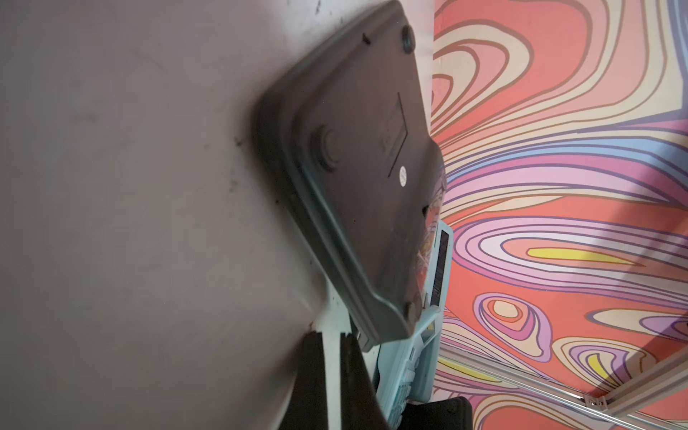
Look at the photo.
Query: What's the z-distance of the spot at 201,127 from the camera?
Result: approximately 0.047 metres
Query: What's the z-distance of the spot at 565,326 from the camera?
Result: approximately 0.515 metres
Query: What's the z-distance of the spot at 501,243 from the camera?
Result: approximately 0.444 metres
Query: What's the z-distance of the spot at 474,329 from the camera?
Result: approximately 0.647 metres
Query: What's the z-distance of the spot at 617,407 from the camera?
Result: approximately 0.552 metres
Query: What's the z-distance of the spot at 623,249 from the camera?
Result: approximately 0.367 metres
